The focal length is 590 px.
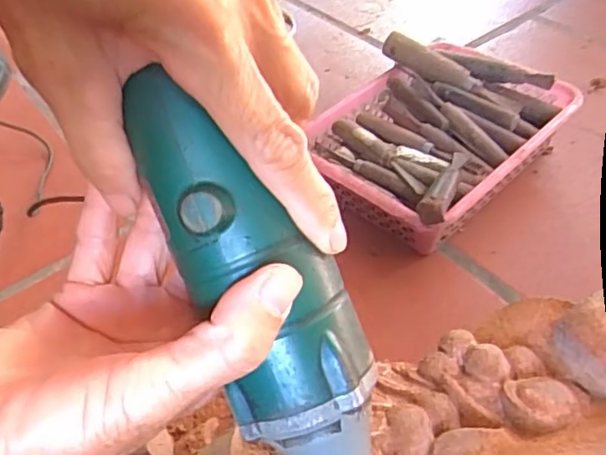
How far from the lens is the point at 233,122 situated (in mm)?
172

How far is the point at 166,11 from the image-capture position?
154 millimetres

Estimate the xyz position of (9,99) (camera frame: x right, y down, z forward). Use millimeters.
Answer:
(-498, -217, 1009)

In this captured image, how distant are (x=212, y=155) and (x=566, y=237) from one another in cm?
60.5

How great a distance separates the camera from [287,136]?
0.179 meters

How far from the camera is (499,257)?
26.76 inches

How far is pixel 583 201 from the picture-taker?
28.73 inches

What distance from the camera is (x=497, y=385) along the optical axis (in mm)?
303

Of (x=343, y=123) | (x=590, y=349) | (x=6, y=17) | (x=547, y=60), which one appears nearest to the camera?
(x=6, y=17)

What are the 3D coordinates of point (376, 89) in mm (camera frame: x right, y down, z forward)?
(98, -186, 798)

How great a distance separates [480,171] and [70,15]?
58.2 cm

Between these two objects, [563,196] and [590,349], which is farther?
[563,196]

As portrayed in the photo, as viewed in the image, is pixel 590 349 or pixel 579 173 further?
pixel 579 173

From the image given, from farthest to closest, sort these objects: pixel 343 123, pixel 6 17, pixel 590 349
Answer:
pixel 343 123 > pixel 590 349 > pixel 6 17

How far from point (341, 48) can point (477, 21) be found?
255 mm

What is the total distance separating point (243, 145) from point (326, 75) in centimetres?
84.6

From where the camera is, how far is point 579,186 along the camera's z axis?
748 mm

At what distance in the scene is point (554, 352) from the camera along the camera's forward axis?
0.321 metres

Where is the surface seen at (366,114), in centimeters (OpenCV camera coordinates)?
(8.3, -14.9, 78.1)

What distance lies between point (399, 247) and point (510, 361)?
39.0 cm

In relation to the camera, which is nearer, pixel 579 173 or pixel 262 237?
pixel 262 237

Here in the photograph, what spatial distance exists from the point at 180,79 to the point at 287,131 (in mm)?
34

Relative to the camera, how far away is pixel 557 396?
0.293m
